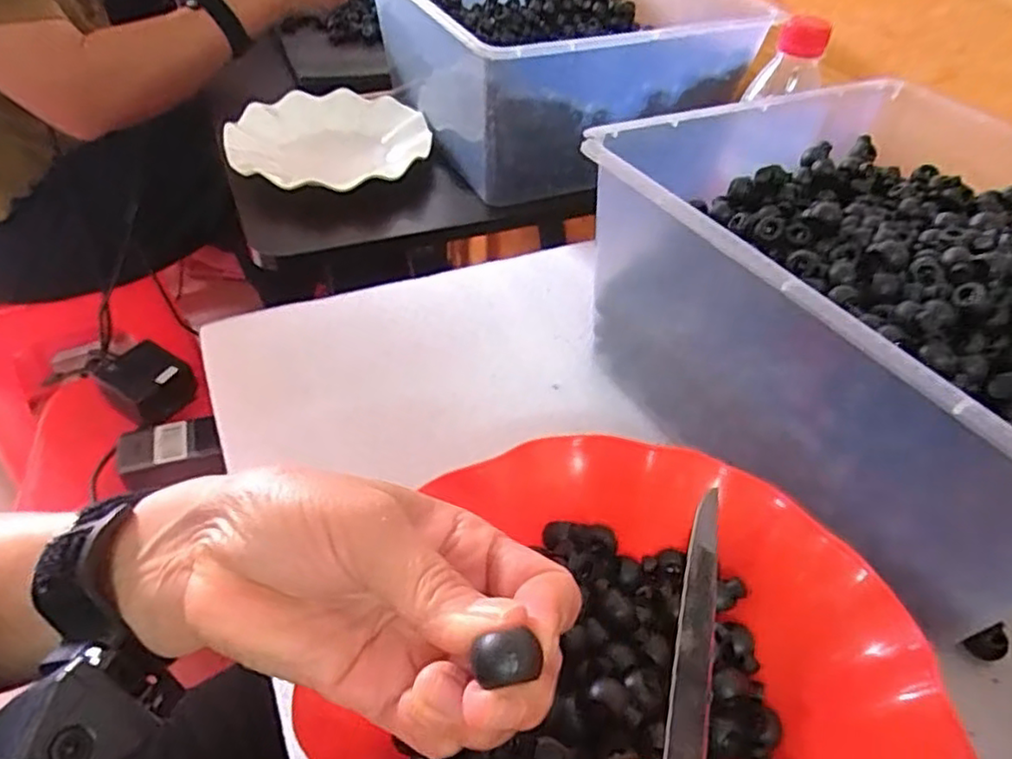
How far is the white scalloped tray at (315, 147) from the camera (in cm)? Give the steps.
Edge pixels: (222, 139), (433, 139)
Physical size ≈ 19.8 cm
Apparent size = 433 − 222 = 211 px
Focal length ≈ 670 px
Distance from the camera = focal length × physical size ÷ apparent size = 670 × 19.8 ÷ 211 = 62.9 cm
